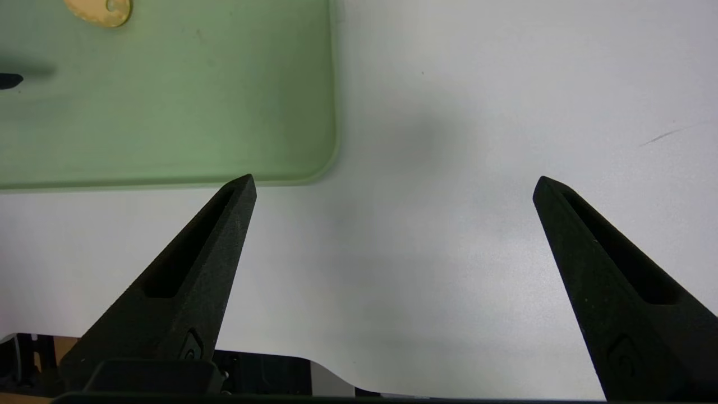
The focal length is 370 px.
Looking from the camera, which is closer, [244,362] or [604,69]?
[604,69]

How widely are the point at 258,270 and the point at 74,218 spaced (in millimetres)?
182

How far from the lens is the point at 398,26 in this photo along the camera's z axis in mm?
243

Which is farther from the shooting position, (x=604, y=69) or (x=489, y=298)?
(x=489, y=298)

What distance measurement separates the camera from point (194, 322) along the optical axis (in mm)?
82

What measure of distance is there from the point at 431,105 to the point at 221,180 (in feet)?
0.554

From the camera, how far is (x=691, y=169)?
0.219 metres

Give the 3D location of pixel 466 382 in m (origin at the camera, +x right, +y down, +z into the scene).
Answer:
(0.078, 0.133, 0.270)

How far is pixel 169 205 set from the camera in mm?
301

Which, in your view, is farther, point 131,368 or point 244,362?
point 244,362

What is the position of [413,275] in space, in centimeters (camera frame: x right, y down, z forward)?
(3.8, 5.2, 26.7)

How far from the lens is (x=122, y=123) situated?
11.69 inches

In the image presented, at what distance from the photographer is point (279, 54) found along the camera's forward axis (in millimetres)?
261

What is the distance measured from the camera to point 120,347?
67mm

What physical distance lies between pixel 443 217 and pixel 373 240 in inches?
2.10

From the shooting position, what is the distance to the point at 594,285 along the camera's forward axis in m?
0.083

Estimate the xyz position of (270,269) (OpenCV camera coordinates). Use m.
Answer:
(-0.073, 0.052, 0.291)

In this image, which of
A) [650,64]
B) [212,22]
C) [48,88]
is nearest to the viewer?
[650,64]

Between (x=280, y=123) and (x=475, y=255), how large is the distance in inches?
6.70

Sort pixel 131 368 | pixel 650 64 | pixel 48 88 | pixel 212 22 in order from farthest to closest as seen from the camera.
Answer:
pixel 48 88, pixel 212 22, pixel 650 64, pixel 131 368

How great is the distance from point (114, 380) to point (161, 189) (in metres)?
0.274

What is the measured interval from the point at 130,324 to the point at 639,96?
27.6 centimetres

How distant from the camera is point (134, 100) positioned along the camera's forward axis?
291 mm
